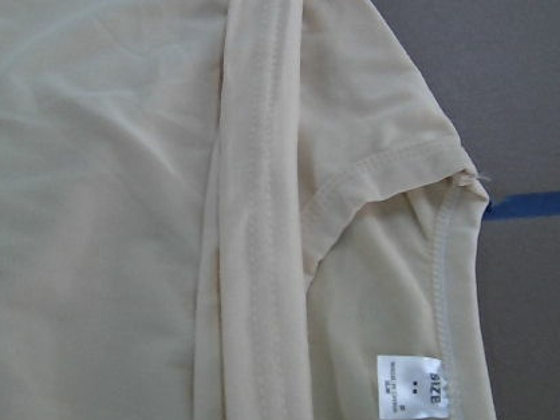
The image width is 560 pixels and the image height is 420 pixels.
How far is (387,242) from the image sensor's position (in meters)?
0.233

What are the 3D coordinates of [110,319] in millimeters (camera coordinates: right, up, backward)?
(-60, -38, -219)

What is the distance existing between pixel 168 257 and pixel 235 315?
0.115 ft

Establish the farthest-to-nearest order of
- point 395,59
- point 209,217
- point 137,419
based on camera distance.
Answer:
1. point 395,59
2. point 209,217
3. point 137,419

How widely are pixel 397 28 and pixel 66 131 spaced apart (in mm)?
151

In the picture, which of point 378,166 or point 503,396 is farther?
point 378,166

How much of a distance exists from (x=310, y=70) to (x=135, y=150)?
8.4 cm

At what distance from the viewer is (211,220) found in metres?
0.234

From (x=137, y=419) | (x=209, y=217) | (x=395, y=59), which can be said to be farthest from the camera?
(x=395, y=59)

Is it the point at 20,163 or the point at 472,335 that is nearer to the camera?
the point at 472,335

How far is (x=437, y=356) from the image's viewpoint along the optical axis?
0.212 metres

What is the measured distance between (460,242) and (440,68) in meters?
0.084

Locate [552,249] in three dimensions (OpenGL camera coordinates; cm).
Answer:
(10.2, -1.5, -23.1)

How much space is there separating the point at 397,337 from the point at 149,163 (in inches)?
4.59

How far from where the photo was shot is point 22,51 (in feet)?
0.905

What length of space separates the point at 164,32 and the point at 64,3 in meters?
0.050

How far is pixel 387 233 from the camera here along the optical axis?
235mm

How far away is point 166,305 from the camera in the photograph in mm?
221

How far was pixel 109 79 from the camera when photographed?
26.5cm

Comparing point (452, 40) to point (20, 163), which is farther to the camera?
point (452, 40)

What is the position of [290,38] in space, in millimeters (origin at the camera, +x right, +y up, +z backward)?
(4, 74, -266)

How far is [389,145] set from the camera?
0.815 feet

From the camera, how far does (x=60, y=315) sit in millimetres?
221
